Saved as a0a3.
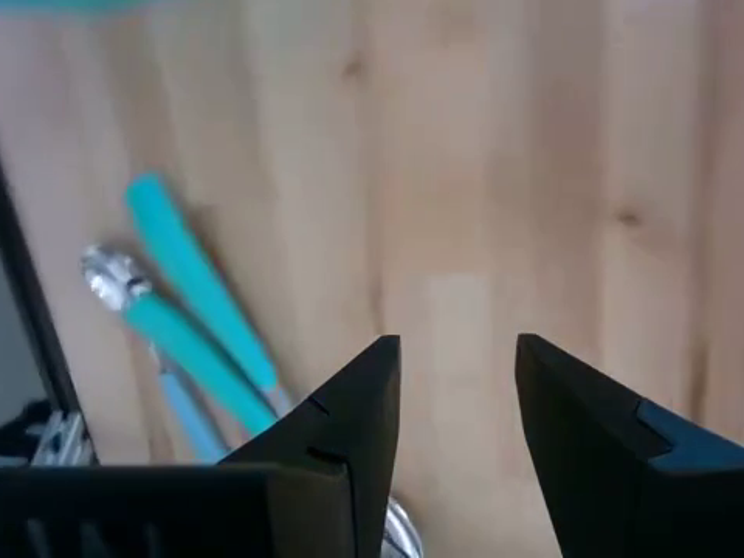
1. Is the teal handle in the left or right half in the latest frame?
Left
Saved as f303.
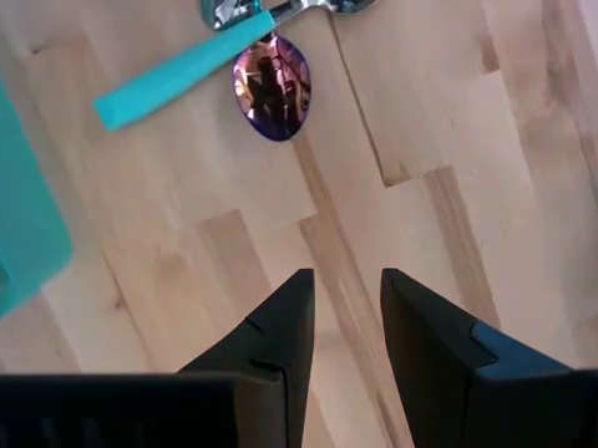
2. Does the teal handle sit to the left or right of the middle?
Left
